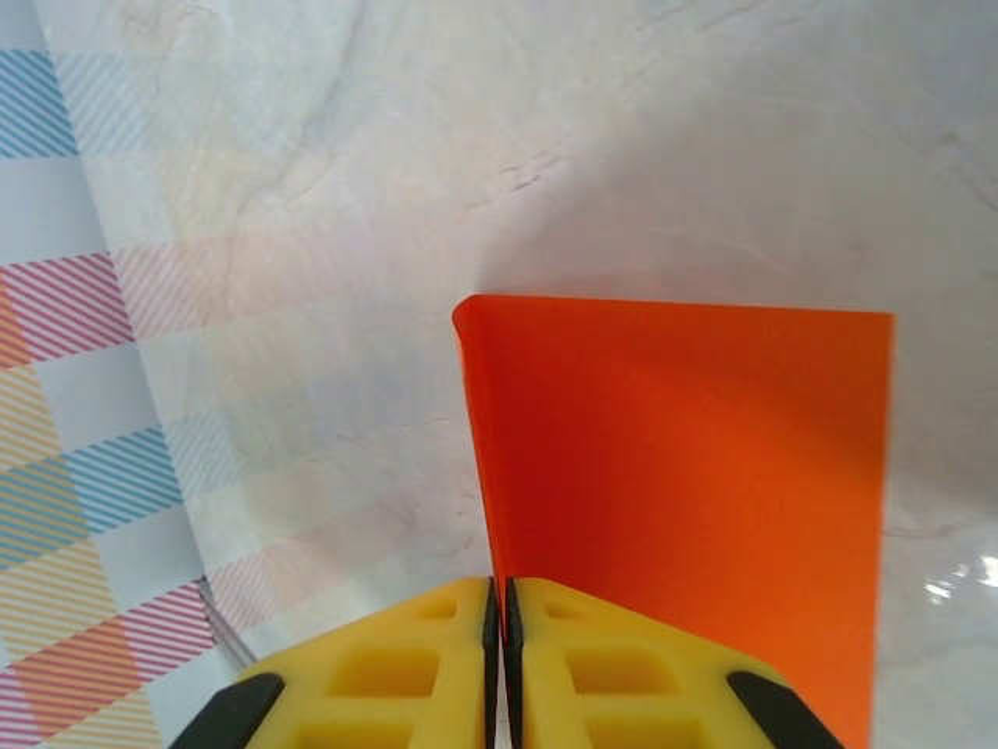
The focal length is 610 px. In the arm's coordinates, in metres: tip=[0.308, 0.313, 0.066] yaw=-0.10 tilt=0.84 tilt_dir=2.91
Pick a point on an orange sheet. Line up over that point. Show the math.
Orange sheet: at (680, 456)
Going straight down, the gripper lands at: (692, 483)
Error right in the image ≈ -0.002 m
Error up in the image ≈ 0.005 m
Image right, in the arm's axes = (cos(yaw), sin(yaw)) = (cos(-0.10), sin(-0.10)) = (0.995, -0.100)
Image up, in the arm's axes = (-sin(yaw), cos(yaw)) = (0.100, 0.995)
Move = error right × image right + error up × image up = -0.002 × (0.995, -0.100) + 0.005 × (0.100, 0.995) = (-0.001, 0.005) m
New position = tip + move = (0.308, 0.313) + (-0.001, 0.005) = (0.307, 0.318) m
Distance to move = √((-0.001)² + 0.005²) = 0.005 m
Lined up before moving (within 0.02 m)? 0.005 < 0.02, so yes
